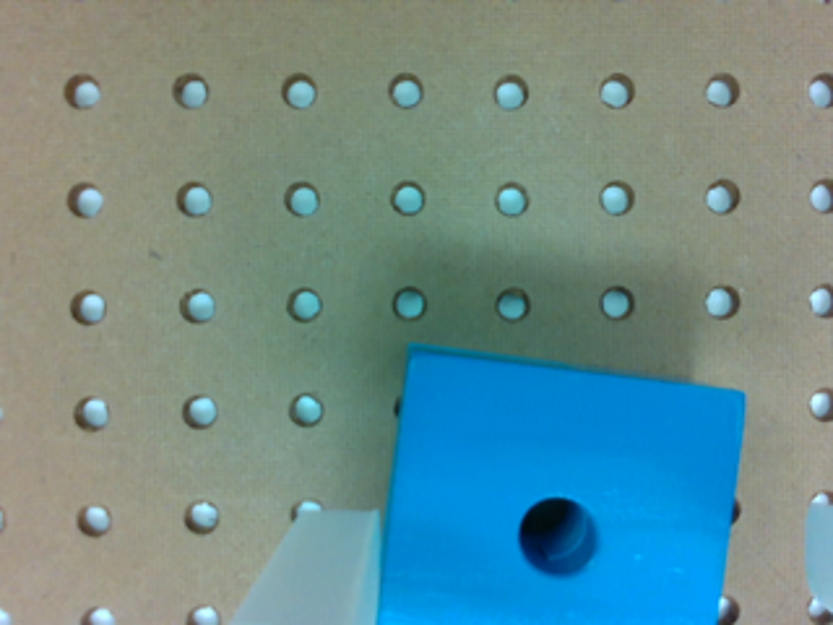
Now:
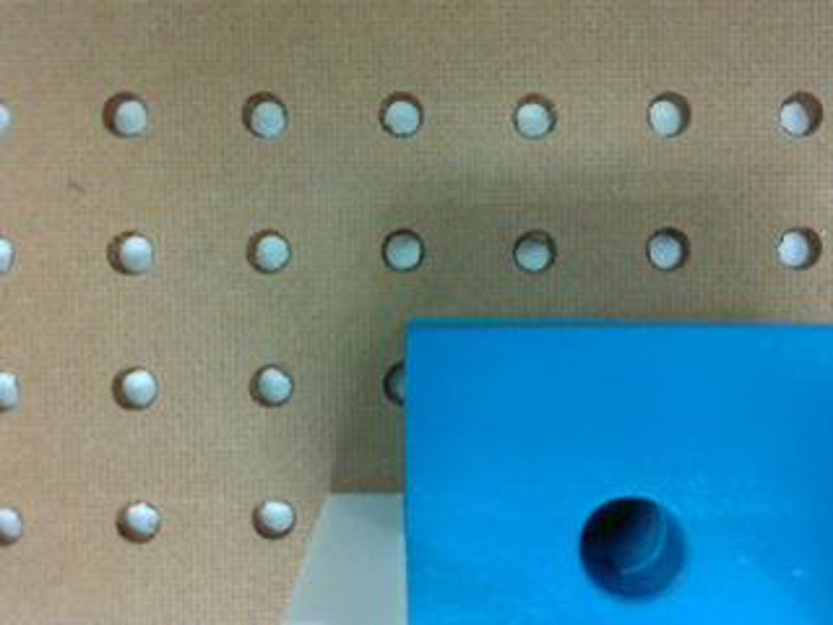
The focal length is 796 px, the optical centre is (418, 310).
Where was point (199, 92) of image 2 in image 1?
[251, 182]
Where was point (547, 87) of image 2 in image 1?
[522, 177]
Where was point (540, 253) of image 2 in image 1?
[517, 306]
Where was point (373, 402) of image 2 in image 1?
[386, 423]
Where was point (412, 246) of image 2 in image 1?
[417, 300]
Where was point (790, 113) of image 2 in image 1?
[715, 194]
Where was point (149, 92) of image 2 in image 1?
[213, 182]
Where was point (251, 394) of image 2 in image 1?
[290, 417]
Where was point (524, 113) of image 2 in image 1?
[504, 196]
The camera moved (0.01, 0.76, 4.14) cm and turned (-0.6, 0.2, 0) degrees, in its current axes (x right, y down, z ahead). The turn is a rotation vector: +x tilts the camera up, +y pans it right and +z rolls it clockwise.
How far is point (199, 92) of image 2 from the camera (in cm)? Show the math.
Same point in image 1: (251, 182)
Lens distortion: small
Without the rotation = (251, 182) rotated by (0.6, -0.2, 0) degrees = (248, 173)
Disparity in y = 173 − 92 = 81 px
Pixels from centre = 173 − 310 = -137 px
Depth = (focal length × move down − pixels from centre × move ahead) ÷ disparity = (796 × 0.76 − (-137) × 4.14) ÷ 81 = (604.96 − (-567.18)) ÷ 81 = 1172.14 ÷ 81 = 14.5 cm
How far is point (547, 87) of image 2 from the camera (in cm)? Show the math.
Same point in image 1: (522, 177)
Lens distortion: small
Without the rotation = (522, 177) rotated by (0.6, -0.2, 0) degrees = (519, 168)
Disparity in y = 168 − 87 = 81 px
Pixels from centre = 168 − 310 = -142 px
Depth = (focal length × move down − pixels from centre × move ahead) ÷ disparity = (796 × 0.76 − (-142) × 4.14) ÷ 81 = (604.96 − (-587.88)) ÷ 81 = 1192.84 ÷ 81 = 14.7 cm
